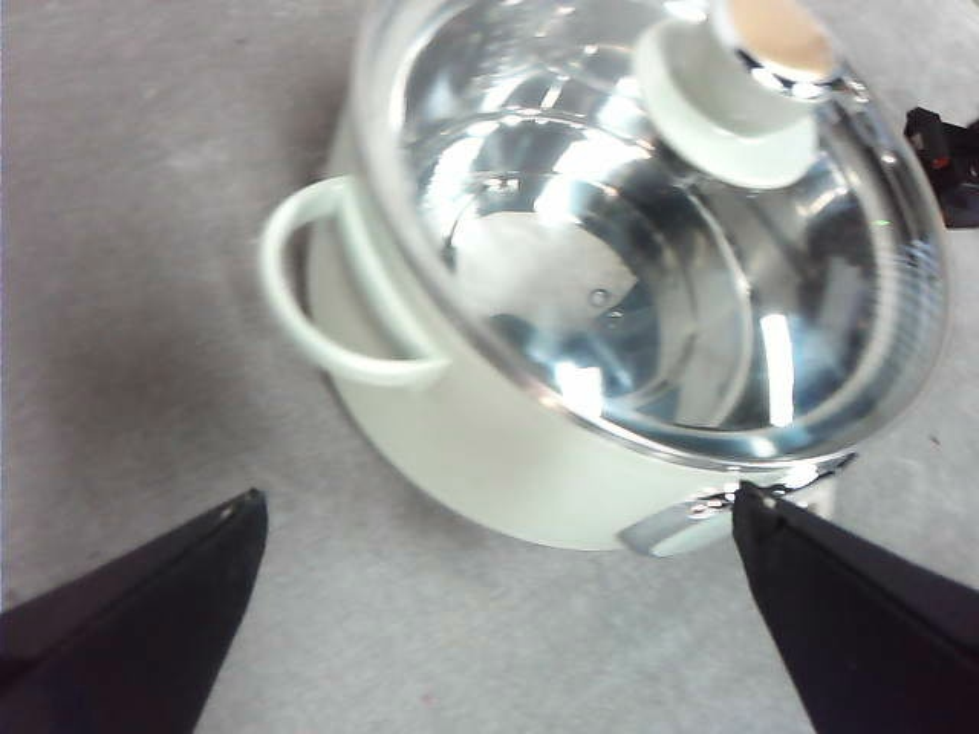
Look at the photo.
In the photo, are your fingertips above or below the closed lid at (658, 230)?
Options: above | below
below
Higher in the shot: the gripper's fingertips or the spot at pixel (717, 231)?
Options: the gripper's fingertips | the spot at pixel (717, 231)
the spot at pixel (717, 231)
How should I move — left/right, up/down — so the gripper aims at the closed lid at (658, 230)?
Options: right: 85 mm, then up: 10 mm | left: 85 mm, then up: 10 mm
right: 85 mm, then up: 10 mm
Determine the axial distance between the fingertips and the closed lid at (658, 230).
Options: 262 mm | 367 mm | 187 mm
262 mm
